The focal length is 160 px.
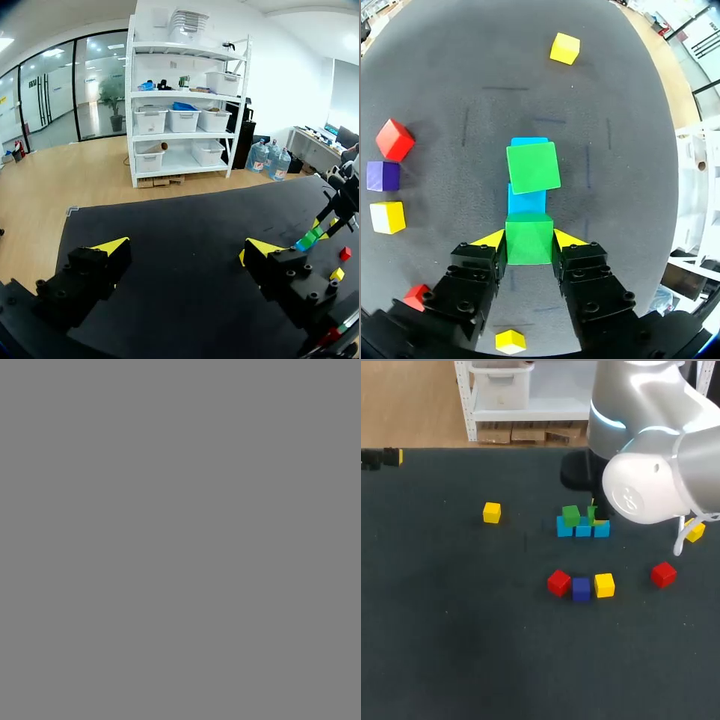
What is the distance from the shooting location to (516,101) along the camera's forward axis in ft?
0.496

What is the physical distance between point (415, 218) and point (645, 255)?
31.3 cm

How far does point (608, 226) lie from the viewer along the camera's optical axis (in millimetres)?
171

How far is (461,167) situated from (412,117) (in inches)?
3.60

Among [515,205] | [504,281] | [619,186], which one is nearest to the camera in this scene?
[515,205]

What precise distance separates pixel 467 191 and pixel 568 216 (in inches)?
4.08

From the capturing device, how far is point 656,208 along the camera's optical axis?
191 millimetres

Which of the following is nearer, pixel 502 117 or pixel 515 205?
pixel 515 205

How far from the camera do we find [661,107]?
0.203 meters

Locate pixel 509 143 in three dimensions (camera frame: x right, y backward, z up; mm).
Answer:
(-30, -149, 35)

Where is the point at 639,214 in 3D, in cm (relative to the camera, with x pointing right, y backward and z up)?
(13.6, -18.2, -4.8)

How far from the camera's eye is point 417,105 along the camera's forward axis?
12.7 centimetres

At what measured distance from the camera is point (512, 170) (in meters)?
0.092

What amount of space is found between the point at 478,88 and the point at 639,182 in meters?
0.229

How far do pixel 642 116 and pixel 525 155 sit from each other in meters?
0.206

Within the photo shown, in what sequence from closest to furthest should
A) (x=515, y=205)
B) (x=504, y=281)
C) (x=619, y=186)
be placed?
(x=515, y=205)
(x=504, y=281)
(x=619, y=186)

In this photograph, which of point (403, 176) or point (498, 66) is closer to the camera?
point (403, 176)

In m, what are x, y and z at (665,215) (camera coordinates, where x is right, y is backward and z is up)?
(0.209, -0.197, -0.061)

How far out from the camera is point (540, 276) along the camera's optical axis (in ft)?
0.502

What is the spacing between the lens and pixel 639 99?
0.190 m

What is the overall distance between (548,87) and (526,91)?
27 millimetres

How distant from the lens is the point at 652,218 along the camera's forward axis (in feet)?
0.619
